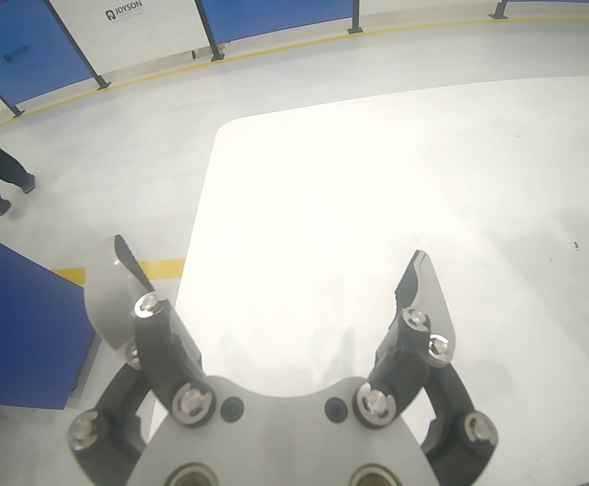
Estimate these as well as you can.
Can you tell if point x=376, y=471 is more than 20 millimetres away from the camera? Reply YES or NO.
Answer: YES
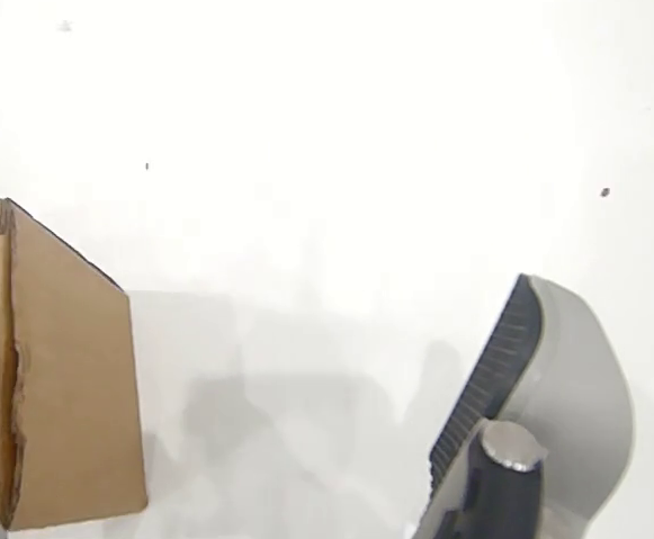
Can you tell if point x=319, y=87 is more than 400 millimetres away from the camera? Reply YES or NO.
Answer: NO
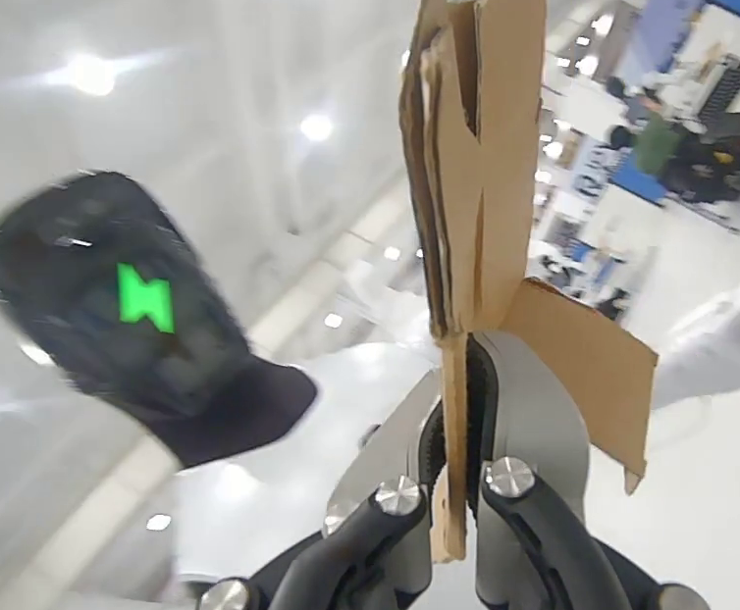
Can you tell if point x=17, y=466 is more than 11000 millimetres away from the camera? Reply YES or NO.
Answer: NO
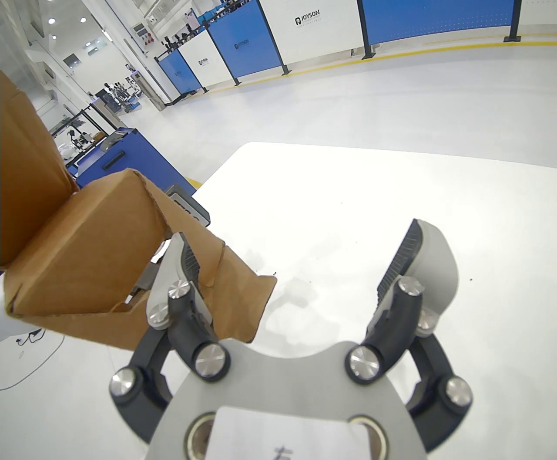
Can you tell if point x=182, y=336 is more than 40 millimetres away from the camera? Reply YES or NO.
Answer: YES
